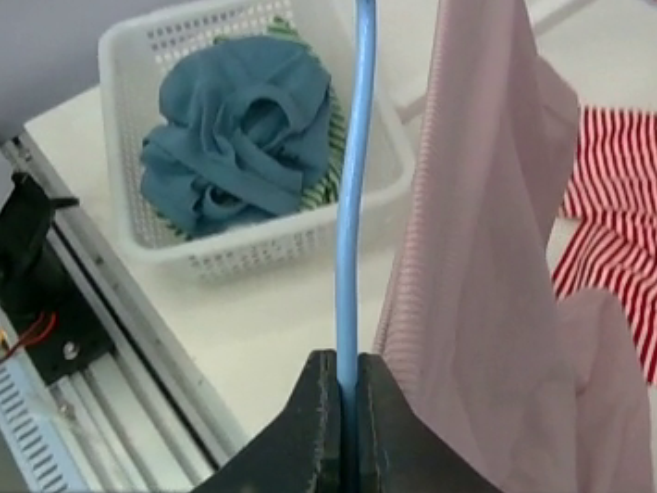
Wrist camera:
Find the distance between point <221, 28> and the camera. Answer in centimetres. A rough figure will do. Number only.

83

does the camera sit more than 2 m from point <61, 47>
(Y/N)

N

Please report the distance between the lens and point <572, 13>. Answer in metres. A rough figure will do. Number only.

0.90

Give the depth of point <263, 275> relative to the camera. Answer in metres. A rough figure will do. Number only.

0.70

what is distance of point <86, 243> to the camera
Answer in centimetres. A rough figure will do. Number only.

76

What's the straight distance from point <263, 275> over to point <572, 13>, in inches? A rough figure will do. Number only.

21

